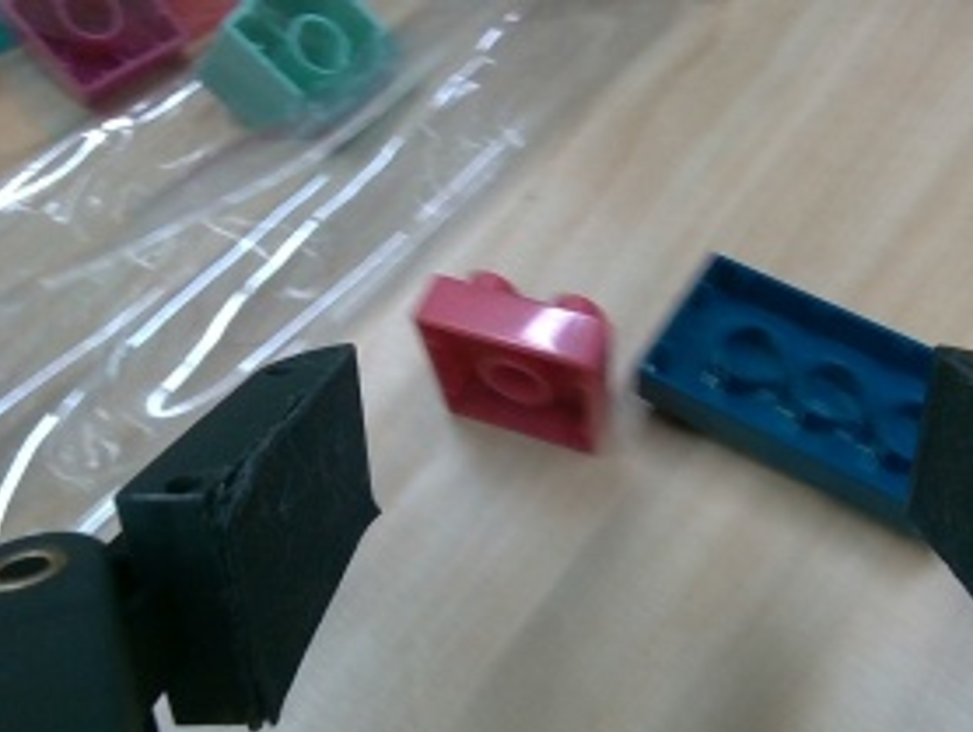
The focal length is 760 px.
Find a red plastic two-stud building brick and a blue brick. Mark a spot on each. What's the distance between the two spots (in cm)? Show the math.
Red plastic two-stud building brick: at (519, 351), depth: about 12.2 cm
Blue brick: at (771, 369), depth: about 14.1 cm
Difference in the image plane: about 4.5 cm
Depth difference = 14.1 - 12.2 = 1.9 cm
Total distance = sqrt(difference in the image plane^2 + depth difference^2) = sqrt(4.5^2 + 1.9^2) = 4.9 cm
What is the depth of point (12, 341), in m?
0.161
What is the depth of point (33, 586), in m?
0.064
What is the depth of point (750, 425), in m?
0.136
